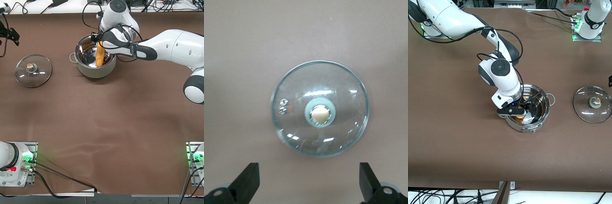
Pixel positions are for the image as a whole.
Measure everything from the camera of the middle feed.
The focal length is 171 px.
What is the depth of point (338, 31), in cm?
40.2
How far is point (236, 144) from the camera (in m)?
0.424
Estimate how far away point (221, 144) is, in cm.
42.3
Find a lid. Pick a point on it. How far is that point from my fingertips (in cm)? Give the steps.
Where the fingertips would meet: pixel (309, 166), depth ≈ 16.4 cm
Lid: pixel (320, 84), depth ≈ 41.4 cm
Forward = object depth - fingertip depth = 41.4 - 16.4 = 25.0 cm
Right of the fingertips ≈ 1.0 cm
Down from the fingertips ≈ -10.4 cm
Straight-line distance = sqrt(forward^2 + right^2 + down^2) = sqrt(25.0^2 + 1.0^2 + (-10.4)^2) = 27.1 cm
